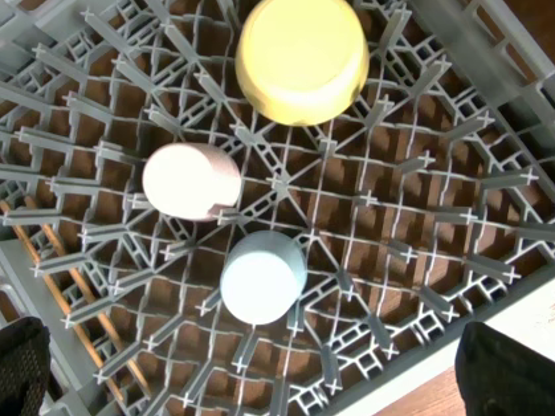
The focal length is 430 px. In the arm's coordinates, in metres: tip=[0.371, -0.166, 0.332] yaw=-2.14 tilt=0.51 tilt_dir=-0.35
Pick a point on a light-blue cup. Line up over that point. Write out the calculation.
Light-blue cup: pixel (264, 273)
Going straight down, the gripper lands at: (290, 248)
Gap right in the picture: about -0.019 m
Gap up in the picture: about -0.017 m
Picture right, in the arm's axes = (cos(yaw), sin(yaw)) = (cos(-2.14), sin(-2.14)) = (-0.539, -0.842)
Picture up, in the arm's axes = (-sin(yaw), cos(yaw)) = (0.842, -0.539)
Move = gap right * picture right + gap up * picture up = -0.019 * (-0.539, -0.842) + (-0.017) * (0.842, -0.539) = (-0.004, 0.025) m
New position = tip + move = (0.371, -0.166) + (-0.004, 0.025) = (0.367, -0.141) m
Length of the move = sqrt((-0.004)^2 + 0.025^2) = 0.025 m
Lined up before moving (within 0.02 m)? 0.025 >= 0.02, so no
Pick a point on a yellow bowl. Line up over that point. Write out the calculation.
Yellow bowl: pixel (302, 53)
Going straight down, the gripper lands at: (290, 248)
Gap right in the picture: about 0.010 m
Gap up in the picture: about 0.157 m
Picture right, in the arm's axes = (cos(yaw), sin(yaw)) = (cos(-2.14), sin(-2.14)) = (-0.539, -0.842)
Picture up, in the arm's axes = (-sin(yaw), cos(yaw)) = (0.842, -0.539)
Move = gap right * picture right + gap up * picture up = 0.010 * (-0.539, -0.842) + 0.157 * (0.842, -0.539) = (0.127, -0.093) m
New position = tip + move = (0.371, -0.166) + (0.127, -0.093) = (0.498, -0.259) m
Length of the move = sqrt(0.127^2 + (-0.093)^2) = 0.157 m
Lined up before moving (within 0.02 m)? 0.157 >= 0.02, so no
